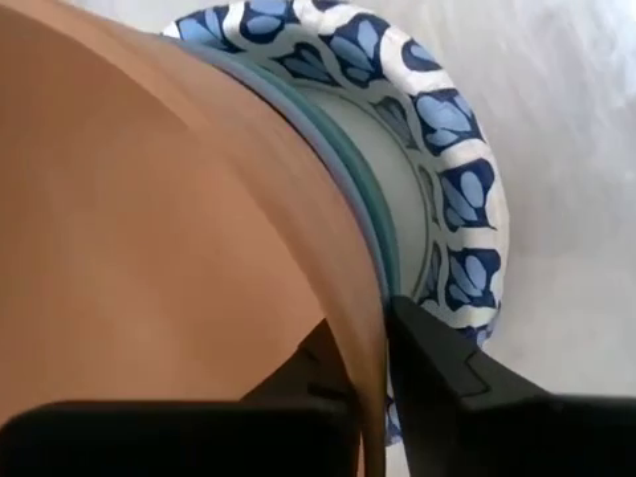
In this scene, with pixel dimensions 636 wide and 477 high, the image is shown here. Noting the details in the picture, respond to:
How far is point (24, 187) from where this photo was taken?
128 millimetres

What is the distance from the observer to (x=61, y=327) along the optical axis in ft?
0.469

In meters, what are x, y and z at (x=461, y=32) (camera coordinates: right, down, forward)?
(0.065, -0.093, 0.193)

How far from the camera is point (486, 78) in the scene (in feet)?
0.624

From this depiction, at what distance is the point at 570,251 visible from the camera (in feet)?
0.592

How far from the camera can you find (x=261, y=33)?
0.141 meters

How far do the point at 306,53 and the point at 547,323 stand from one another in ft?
0.495

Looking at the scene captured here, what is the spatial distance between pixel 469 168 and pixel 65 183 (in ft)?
0.389

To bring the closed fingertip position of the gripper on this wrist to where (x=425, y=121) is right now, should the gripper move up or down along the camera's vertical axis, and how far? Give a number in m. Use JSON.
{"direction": "up", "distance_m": 0.053}

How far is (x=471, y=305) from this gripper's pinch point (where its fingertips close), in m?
0.041

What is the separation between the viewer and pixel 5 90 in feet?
0.355

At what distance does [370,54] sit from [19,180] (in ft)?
0.353

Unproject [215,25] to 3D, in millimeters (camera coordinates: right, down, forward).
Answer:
(-35, -73, 150)

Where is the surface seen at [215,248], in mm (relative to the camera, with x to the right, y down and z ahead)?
(-32, 3, 136)

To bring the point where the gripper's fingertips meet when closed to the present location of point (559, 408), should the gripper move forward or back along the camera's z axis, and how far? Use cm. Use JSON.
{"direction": "back", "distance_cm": 6.7}

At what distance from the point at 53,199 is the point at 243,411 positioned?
0.123 m

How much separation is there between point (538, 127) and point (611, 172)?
3.4 centimetres

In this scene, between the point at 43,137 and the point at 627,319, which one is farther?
the point at 627,319

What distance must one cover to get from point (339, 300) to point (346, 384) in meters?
0.013

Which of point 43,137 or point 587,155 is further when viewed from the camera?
point 587,155

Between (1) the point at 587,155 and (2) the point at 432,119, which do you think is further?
(1) the point at 587,155

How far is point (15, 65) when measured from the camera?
103 millimetres

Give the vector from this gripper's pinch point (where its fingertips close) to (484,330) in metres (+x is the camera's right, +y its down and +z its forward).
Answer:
(0.038, 0.010, 0.024)

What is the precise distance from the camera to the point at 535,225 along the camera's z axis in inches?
7.33

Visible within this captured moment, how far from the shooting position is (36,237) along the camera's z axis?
136 mm
